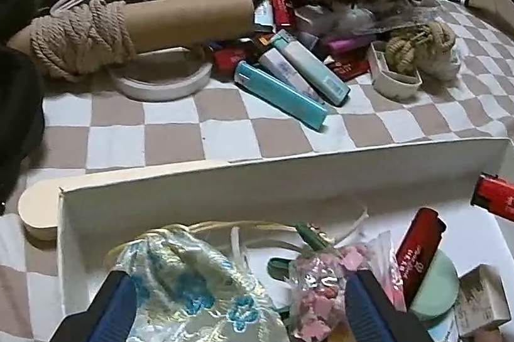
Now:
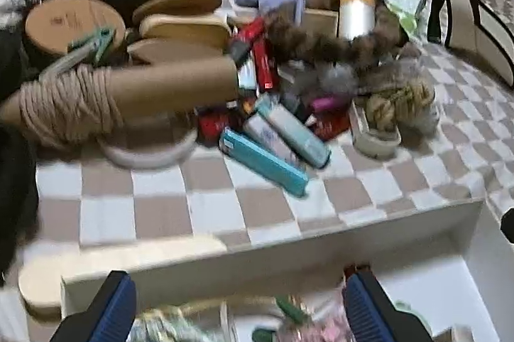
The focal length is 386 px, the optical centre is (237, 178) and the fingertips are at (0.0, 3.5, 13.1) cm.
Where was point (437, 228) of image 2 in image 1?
[461, 168]
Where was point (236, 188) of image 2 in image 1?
[252, 119]
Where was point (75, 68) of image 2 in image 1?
[88, 1]
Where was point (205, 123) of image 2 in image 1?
[220, 57]
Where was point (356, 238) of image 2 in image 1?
[378, 168]
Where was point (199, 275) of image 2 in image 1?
[209, 191]
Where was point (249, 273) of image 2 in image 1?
[264, 196]
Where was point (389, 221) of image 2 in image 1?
[412, 149]
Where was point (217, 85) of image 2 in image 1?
[233, 17]
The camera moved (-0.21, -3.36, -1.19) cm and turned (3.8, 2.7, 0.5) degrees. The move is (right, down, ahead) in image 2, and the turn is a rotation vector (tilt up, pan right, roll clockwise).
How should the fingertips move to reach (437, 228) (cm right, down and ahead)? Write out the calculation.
Match in image 1: (461, 168)
Lens distortion: too large to triangulate
Depth ≈ 28.4 cm
Right of the camera ≈ 16.4 cm
Down from the camera ≈ 4.1 cm
Offset = (right, down, depth) − fingertips = (16.4, 4.1, 28.4) − (0.0, 3.5, 13.1) = (16.4, 0.6, 15.3) cm
If I closed now, would that point be between the fingertips? no
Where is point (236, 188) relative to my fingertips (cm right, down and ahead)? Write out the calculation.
Match in image 1: (252, 119)
Lens distortion: small
With the camera's turn undone = (252, 119) rotated by (-3.8, -2.7, -0.5) degrees = (233, 145)
Disparity in y = 145 − 188 = -43 px
Pixels from centre = 145 − 178 = -33 px
Depth = (focal length × move down − pixels from centre × move ahead) ÷ disparity = (386 × (-3.36) − (-33) × (-1.19)) ÷ (-43) = (-1296.96 − 39.27) ÷ (-43) = -1336.23 ÷ (-43) = 31.1 cm
Right of the camera = (x − centre x) × depth ÷ focal length = (236 − 237) × 31.1 ÷ 386 = -0.1 cm
Down from the camera = (y − centre y) × depth ÷ focal length = (188 − 178) × 31.1 ÷ 386 = 0.8 cm
Offset = (right, down, depth) − fingertips = (-0.1, 0.8, 31.1) − (0.0, 3.5, 13.1) = (-0.1, -2.7, 18.0) cm
If I closed now, would that point be between the fingertips? no
